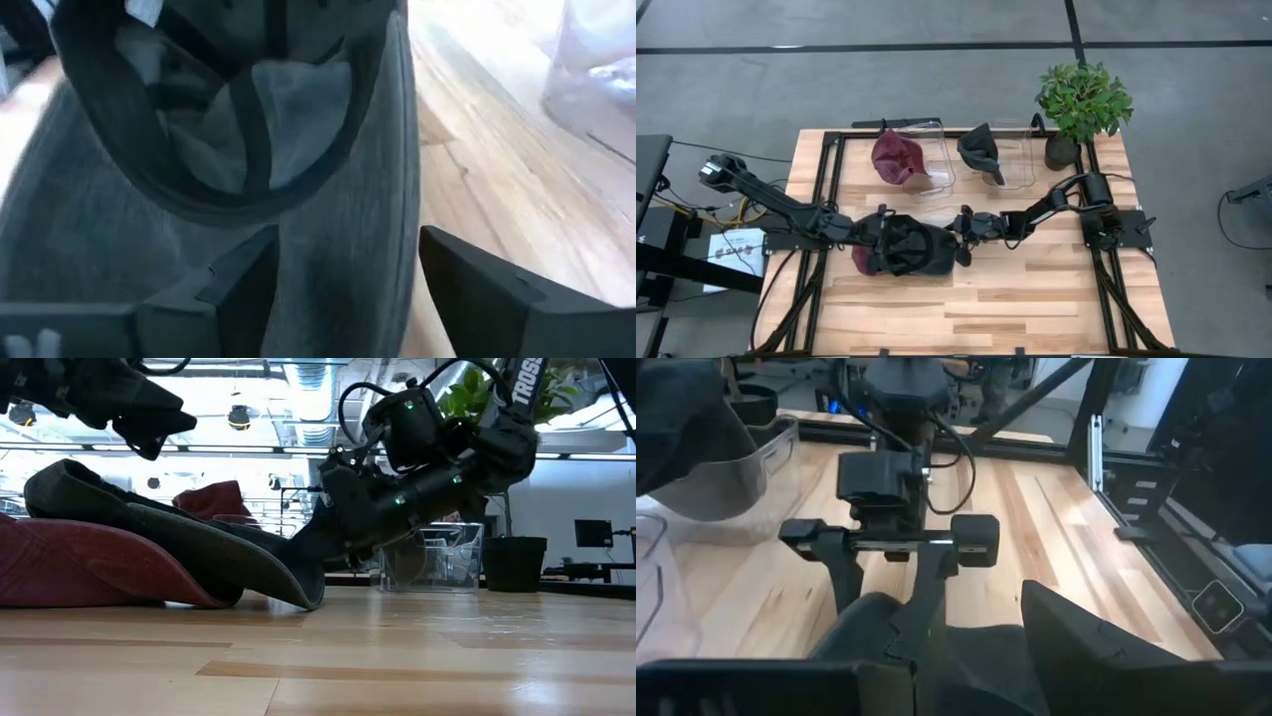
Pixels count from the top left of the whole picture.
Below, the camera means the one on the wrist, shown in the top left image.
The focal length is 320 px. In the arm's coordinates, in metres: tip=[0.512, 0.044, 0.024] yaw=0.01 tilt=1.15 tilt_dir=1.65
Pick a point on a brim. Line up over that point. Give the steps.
Brim: pixel (338, 250)
Where the gripper would land: (350, 235)
Gap right in the image ≈ -0.004 m
Gap up in the image ≈ -0.008 m
Image right, in the arm's axes = (cos(yaw), sin(yaw)) = (cos(0.01), sin(0.01)) = (1.000, 0.010)
Image up, in the arm's axes = (-sin(yaw), cos(yaw)) = (-0.010, 1.000)
Move = gap right * image right + gap up * image up = -0.004 * (1.000, 0.010) + (-0.008) * (-0.010, 1.000) = (-0.004, -0.008) m
New position = tip + move = (0.512, 0.044) + (-0.004, -0.008) = (0.508, 0.036) m
Length of the move = sqrt((-0.004)^2 + (-0.008)^2) = 0.009 m
Already lined up (within 0.02 m)? 0.009 < 0.02, so yes
